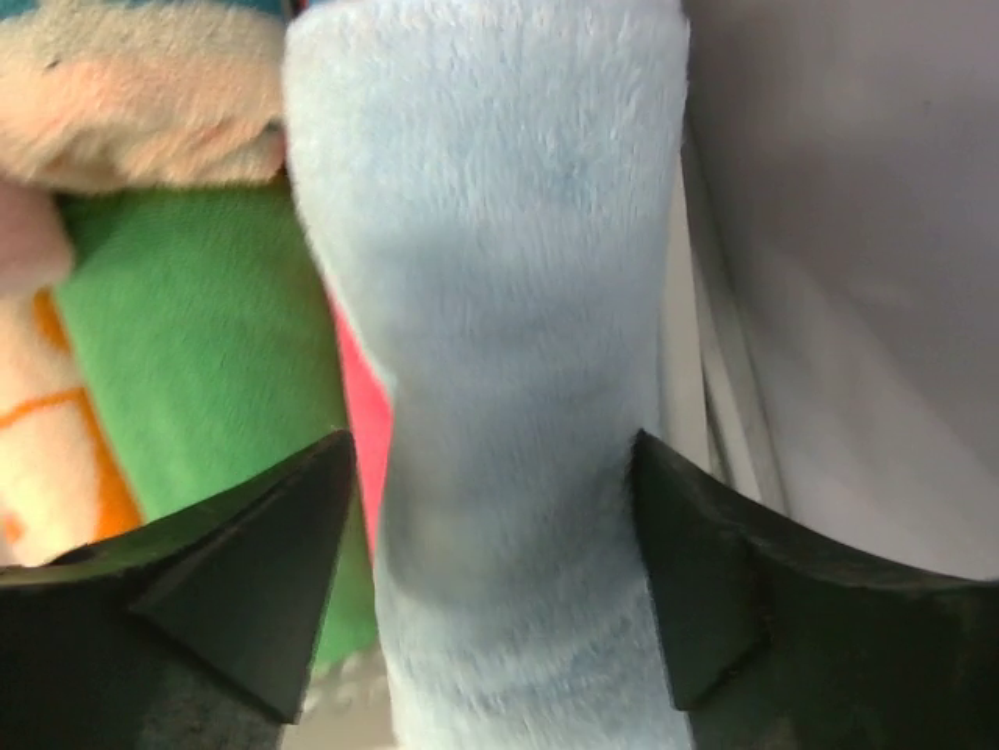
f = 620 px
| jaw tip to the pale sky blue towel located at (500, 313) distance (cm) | 5 |
